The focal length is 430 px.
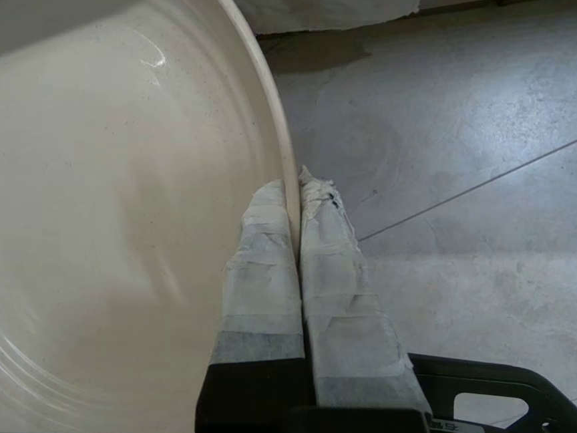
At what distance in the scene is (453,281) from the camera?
64.6 centimetres

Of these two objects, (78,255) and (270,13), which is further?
(270,13)

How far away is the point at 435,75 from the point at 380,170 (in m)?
0.15

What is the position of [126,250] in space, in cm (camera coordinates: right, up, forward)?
(-6.7, -1.4, 17.5)

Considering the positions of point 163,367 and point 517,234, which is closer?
point 163,367

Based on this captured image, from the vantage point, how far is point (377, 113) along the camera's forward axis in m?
0.65

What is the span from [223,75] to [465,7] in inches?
22.51

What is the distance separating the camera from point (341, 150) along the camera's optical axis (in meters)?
0.66

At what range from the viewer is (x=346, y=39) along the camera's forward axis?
0.64m

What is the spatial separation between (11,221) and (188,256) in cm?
8.6

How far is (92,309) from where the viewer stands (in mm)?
179

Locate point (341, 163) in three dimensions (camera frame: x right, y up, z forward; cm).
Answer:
(7.9, 8.1, 66.5)

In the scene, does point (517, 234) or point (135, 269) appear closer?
point (135, 269)

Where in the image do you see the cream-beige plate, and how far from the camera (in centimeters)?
(82, 198), 17.7 centimeters

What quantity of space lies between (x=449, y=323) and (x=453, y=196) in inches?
7.36

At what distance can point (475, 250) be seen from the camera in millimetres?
637

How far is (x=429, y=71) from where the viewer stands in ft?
2.05

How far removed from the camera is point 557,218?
61.1cm
